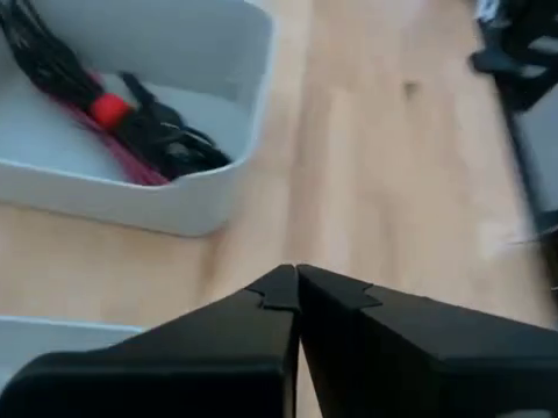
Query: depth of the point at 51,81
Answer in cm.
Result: 24.1 cm
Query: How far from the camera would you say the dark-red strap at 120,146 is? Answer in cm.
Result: 24.5 cm
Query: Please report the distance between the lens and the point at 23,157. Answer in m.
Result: 0.245 m
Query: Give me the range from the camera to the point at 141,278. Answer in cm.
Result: 22.3 cm
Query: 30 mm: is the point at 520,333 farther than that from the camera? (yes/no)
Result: yes
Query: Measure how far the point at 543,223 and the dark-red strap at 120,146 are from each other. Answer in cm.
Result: 33.6 cm
